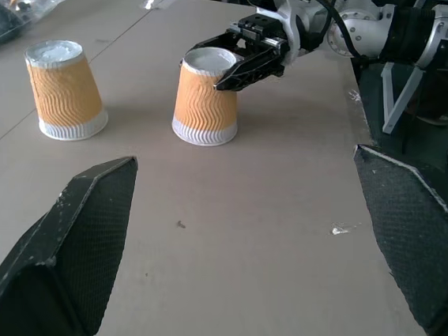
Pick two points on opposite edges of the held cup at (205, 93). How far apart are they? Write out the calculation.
Real span ≈ 10.1 cm
Endpoints: (203, 145), (208, 47)
Apparent span = √((208 - 203)² + (145 - 47)²) = 98 px
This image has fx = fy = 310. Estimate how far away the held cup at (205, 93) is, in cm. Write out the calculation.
Depth = focal length × real span / apparent span = 310 × 10.1 / 98 = 31.9 cm
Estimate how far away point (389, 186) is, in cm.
8.1
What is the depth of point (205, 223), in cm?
26.0
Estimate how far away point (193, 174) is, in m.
0.30
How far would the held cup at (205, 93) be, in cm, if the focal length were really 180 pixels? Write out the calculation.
Depth = focal length × real span / apparent span = 180 × 10.1 / 98 = 18.6 cm
